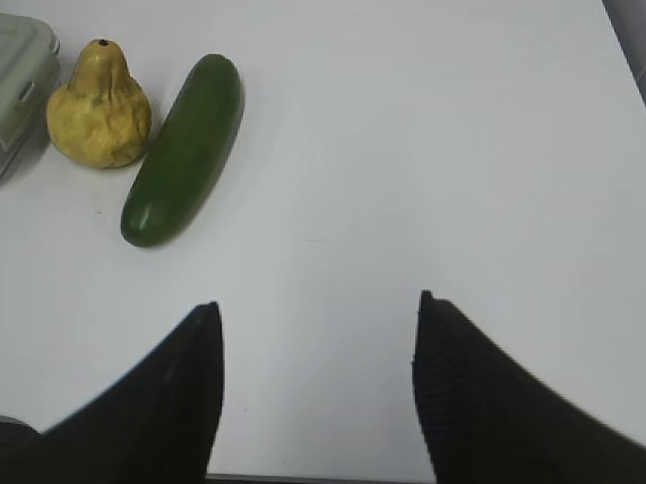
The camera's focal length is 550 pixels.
How far off is the pear at column 97, row 106 from whoever took this picture in inches? Roughly is fine. Don't use digits. Fifteen inches.
How big is the depth gap between point column 316, row 105 and point column 137, row 336 in inches? Roughly is fine. Don't use digits. Four inches.
How far is the cucumber at column 182, row 149 from where the picture was taken in inches? Roughly is fine. Don't use digits. Fifteen inches.
What's the depth to point column 363, row 51 in inches? Roughly is fine. Don't use digits. Twenty inches.
What's the camera depth reading for point column 326, row 302 in inches? Roughly is fine. Don't use digits. Fourteen inches.
How far away does point column 308, row 3 sit from the point where this was shot in inches? Roughly is fine. Don't use digits. Twenty-one inches.
Could you estimate how far point column 58, row 340 is from the camera in inches? Roughly is fine. Don't use digits. Fourteen inches.
